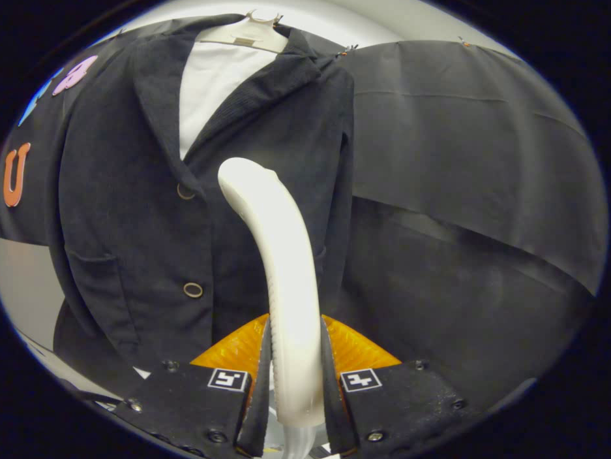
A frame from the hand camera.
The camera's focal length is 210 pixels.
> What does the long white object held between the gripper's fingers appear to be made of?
It appears to be made of plastic.
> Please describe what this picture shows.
A wide-angle view shows a gripper holding a long, curved white device in front of a dark blazer, with black fabric to the right and colourful letters at the left edge.
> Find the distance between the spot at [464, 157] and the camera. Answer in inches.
The distance from the camera to the spot at [464, 157] is 11.6 in.
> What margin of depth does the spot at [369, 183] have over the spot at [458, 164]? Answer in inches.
The extra depth of the spot at [369, 183] over the spot at [458, 164] is 6.3 in.
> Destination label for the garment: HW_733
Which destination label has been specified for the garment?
The specified destination label is HW_733.
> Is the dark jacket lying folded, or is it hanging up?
The dark jacket is hanging up on a hanger.
